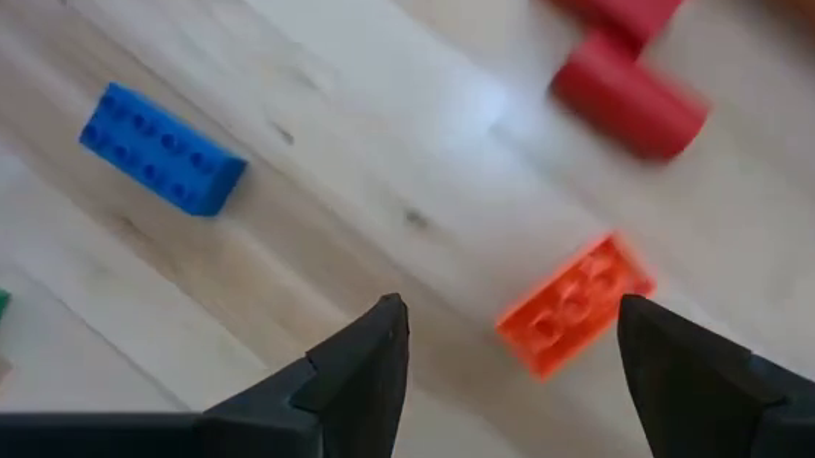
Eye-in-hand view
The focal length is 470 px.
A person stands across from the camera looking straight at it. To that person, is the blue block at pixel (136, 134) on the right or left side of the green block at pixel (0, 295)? Left.
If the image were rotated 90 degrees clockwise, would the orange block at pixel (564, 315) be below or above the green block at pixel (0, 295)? Below.
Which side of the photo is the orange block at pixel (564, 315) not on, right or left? Left.
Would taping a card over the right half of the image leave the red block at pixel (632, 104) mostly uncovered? No.
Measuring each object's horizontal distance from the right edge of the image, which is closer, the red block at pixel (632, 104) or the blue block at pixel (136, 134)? The red block.
